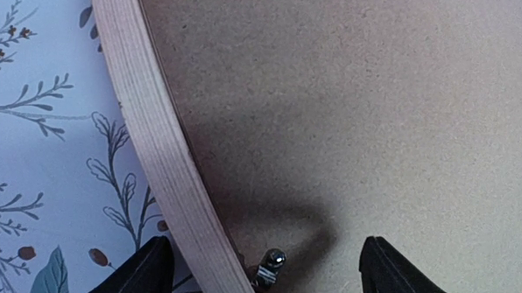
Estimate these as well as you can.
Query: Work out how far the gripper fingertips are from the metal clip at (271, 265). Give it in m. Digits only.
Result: 0.009
